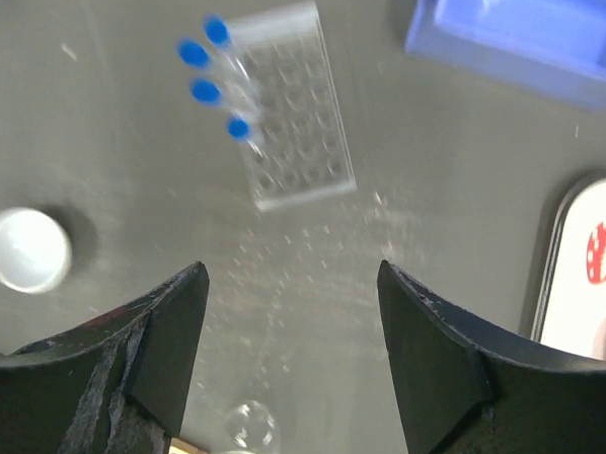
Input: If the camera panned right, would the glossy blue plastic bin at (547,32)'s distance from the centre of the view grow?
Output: No.
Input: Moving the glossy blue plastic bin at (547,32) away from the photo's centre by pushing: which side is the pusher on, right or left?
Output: Left.
